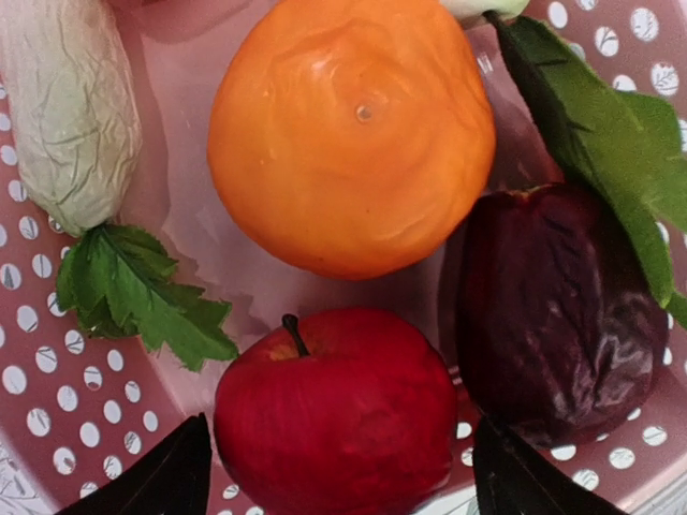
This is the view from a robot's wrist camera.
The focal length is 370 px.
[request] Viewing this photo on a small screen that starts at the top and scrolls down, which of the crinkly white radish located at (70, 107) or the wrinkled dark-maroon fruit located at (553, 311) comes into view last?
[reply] The wrinkled dark-maroon fruit
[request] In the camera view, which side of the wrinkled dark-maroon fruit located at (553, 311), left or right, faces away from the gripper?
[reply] Right
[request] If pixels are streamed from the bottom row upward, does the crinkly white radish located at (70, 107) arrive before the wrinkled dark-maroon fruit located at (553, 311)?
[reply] No
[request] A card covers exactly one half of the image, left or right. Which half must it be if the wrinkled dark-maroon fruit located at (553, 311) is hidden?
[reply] Right
